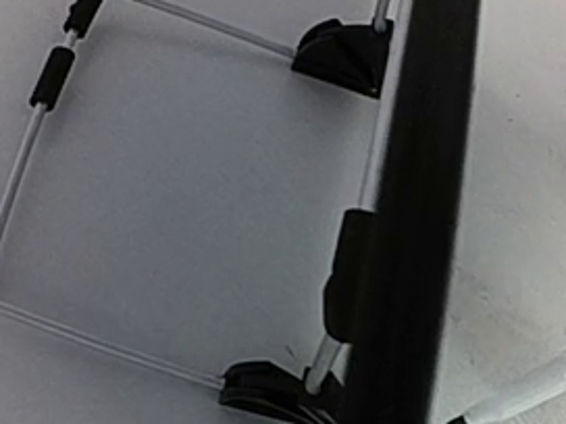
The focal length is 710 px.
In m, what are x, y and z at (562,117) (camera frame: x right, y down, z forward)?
(0.152, -0.054, 0.364)

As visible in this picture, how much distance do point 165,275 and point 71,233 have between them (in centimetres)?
4.1

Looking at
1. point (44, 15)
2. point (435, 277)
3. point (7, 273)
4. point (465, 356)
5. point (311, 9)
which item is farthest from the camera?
point (311, 9)

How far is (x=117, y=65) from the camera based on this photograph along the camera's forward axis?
307 millimetres

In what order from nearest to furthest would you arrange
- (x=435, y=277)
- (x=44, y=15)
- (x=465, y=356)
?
(x=435, y=277) < (x=465, y=356) < (x=44, y=15)

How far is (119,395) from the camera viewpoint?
0.248 metres

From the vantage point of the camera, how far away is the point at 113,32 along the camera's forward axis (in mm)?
315

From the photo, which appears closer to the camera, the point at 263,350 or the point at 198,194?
the point at 263,350

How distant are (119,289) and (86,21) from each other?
0.128m

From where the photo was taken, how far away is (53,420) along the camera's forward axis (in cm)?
23.8

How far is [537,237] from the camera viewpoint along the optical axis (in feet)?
1.065

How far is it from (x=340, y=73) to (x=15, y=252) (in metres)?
0.165

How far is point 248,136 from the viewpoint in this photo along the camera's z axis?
30.8 centimetres

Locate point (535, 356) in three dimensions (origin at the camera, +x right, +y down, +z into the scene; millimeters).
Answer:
(112, 64, 297)

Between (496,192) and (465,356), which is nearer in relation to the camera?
(465,356)

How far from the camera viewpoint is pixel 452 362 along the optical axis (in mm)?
286

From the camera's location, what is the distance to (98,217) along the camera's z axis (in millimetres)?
275

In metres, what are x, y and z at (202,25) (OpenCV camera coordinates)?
(-0.038, -0.088, 0.328)

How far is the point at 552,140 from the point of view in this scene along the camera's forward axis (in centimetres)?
35.4

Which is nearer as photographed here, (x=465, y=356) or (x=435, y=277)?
(x=435, y=277)

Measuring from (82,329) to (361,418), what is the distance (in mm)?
213

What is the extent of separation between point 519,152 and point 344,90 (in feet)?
0.311

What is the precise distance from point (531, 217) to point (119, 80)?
20.3cm
